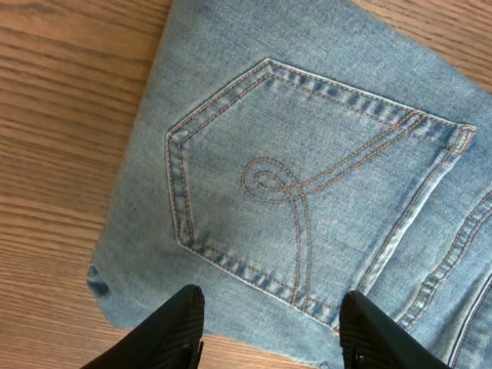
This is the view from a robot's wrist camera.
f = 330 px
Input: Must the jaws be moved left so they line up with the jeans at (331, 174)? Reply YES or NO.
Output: NO
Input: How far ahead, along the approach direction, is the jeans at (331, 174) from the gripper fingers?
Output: about 10.5 cm
